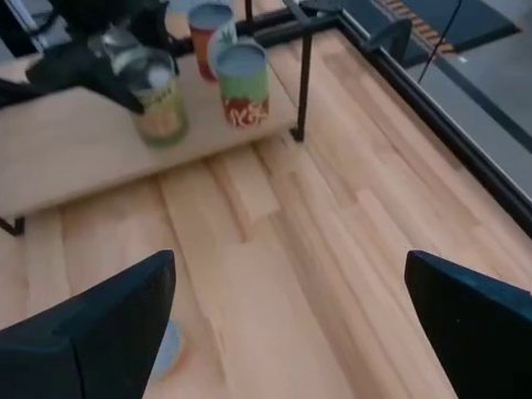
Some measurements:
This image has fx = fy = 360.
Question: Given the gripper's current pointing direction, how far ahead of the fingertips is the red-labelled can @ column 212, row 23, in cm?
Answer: 42.2cm

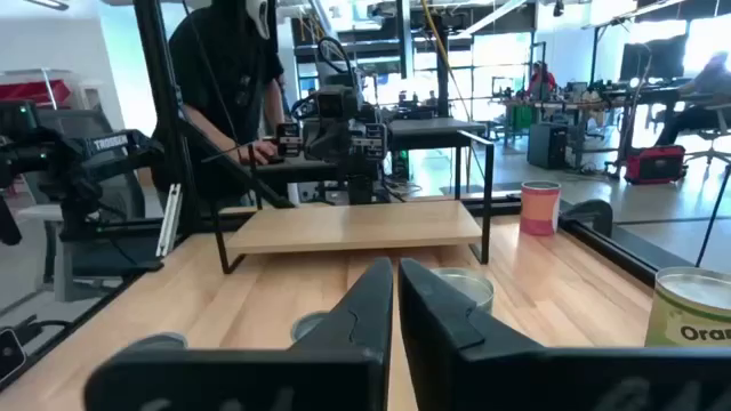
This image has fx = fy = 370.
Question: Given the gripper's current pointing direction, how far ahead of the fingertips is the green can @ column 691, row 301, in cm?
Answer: 13.3cm

